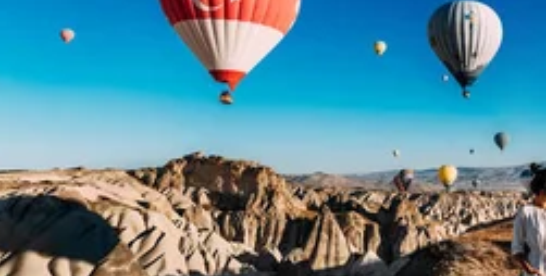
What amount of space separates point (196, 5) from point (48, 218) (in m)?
50.9

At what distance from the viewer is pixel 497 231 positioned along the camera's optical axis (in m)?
27.7

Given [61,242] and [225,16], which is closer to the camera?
[225,16]

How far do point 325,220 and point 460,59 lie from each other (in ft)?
167

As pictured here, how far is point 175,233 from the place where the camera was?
68593 mm

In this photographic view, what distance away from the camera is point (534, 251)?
558cm

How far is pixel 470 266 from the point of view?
2154 cm

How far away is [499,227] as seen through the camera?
30046mm

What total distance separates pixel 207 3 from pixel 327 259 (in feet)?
178

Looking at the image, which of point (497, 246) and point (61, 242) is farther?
point (61, 242)

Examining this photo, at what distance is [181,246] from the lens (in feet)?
217

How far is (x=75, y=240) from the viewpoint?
216 feet

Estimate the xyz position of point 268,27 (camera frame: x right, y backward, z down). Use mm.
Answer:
(-61, -25218, -4743)

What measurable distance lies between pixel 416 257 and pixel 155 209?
2320 inches

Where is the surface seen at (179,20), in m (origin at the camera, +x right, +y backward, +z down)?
(-3.67, -24.91, -4.85)

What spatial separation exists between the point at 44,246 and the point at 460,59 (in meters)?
49.7

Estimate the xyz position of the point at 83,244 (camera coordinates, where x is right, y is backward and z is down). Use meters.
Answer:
(-19.08, -65.55, 10.96)

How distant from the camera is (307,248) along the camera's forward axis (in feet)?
245

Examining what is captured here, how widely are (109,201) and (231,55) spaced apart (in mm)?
59342

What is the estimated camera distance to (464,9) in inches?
1188
